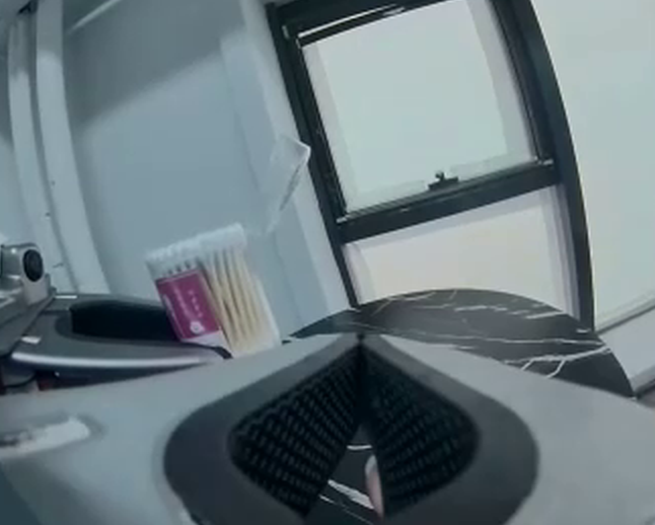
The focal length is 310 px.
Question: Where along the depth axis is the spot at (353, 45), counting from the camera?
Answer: Roughly 37.2 in

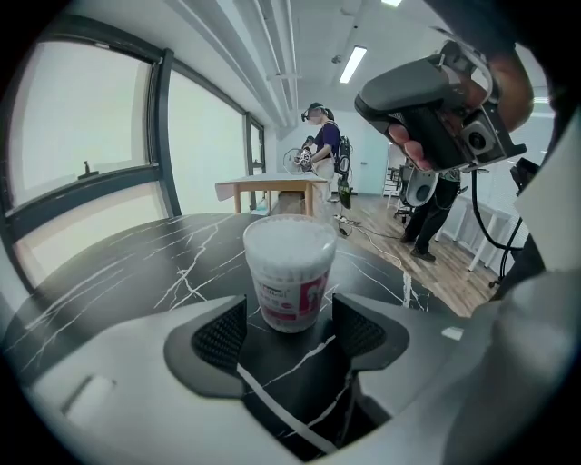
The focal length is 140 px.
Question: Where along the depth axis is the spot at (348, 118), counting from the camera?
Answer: Roughly 125.5 in

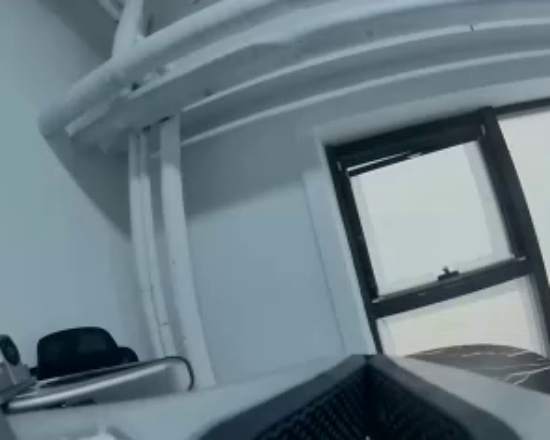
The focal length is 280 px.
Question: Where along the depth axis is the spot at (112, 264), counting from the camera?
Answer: Roughly 55.5 in

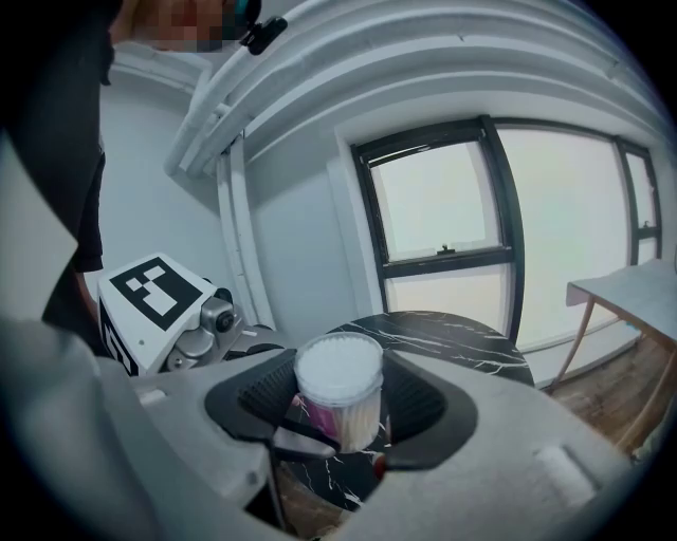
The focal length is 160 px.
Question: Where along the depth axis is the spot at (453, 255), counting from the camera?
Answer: Roughly 34.8 in

